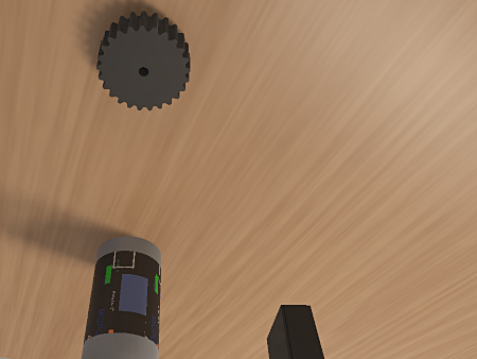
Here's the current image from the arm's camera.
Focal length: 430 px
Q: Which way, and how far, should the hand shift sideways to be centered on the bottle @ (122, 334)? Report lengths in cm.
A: left 2.3 centimeters
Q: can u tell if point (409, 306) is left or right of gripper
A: right
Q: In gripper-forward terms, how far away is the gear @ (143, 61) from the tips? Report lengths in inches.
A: 5.6 inches
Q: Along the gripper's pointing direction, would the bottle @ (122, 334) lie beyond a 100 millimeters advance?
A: no
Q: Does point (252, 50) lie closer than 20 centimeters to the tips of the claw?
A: yes
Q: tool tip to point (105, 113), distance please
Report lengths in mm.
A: 165 millimeters
